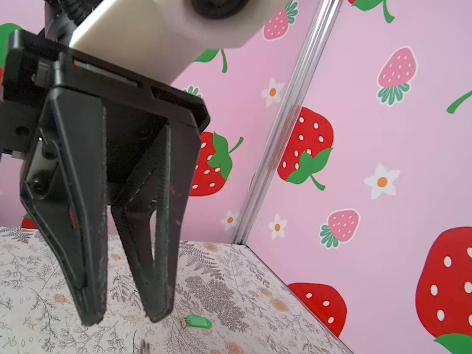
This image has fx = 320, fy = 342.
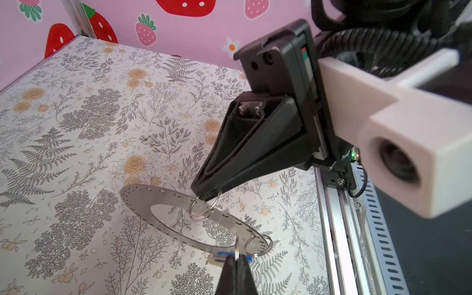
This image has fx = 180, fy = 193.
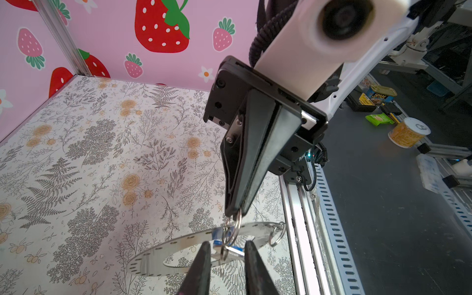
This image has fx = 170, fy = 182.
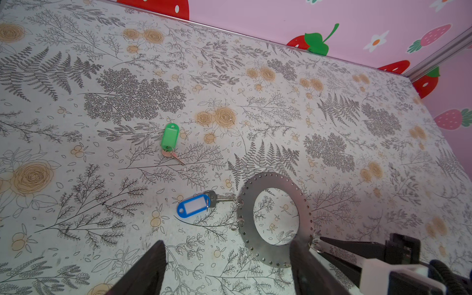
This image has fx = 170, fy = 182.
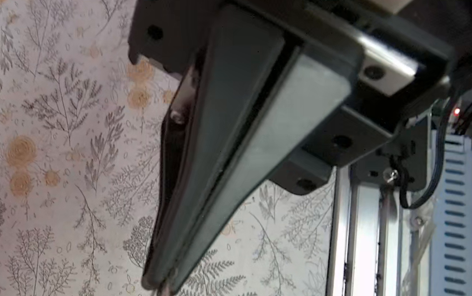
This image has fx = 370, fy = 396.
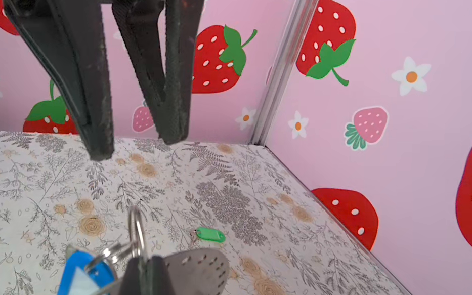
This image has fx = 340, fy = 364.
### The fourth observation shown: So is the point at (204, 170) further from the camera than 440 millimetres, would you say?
nope

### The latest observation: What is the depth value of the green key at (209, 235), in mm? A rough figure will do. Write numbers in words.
five hundred eighty-two millimetres

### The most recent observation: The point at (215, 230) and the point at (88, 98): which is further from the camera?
the point at (215, 230)

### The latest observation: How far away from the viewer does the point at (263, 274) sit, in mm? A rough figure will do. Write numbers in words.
five hundred sixty-four millimetres

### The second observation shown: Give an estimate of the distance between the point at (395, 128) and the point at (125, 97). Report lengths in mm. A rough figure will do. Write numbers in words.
five hundred twenty-three millimetres

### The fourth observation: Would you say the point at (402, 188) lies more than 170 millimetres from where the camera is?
yep

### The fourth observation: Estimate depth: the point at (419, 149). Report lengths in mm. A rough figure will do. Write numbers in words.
four hundred sixty-four millimetres

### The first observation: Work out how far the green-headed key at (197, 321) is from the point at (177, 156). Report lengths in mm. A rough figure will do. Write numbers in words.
four hundred sixty-eight millimetres

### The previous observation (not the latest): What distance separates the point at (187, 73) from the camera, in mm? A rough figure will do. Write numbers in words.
one hundred forty-six millimetres

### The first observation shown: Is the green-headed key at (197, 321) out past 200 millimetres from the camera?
yep

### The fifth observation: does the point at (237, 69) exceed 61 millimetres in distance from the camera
yep

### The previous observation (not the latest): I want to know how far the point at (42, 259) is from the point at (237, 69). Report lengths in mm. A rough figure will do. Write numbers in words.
three hundred fifty-three millimetres

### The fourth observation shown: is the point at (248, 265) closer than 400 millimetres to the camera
yep

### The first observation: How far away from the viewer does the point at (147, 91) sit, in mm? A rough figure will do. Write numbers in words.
one hundred forty-seven millimetres

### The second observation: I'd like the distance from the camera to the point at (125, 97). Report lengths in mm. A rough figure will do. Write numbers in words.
four hundred sixty millimetres

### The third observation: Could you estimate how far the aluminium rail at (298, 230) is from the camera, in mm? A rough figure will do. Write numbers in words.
three hundred seventy-two millimetres

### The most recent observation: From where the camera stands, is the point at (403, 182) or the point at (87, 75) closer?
the point at (87, 75)

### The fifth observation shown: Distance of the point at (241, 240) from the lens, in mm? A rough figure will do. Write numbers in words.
four hundred twenty-four millimetres

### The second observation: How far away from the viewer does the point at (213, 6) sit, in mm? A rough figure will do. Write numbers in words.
five hundred forty-three millimetres

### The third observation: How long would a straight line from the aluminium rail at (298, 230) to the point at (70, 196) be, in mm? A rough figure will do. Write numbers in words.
five hundred nine millimetres

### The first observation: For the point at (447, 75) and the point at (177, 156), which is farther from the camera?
the point at (447, 75)

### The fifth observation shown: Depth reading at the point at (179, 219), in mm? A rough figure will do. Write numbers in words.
one hundred ten millimetres

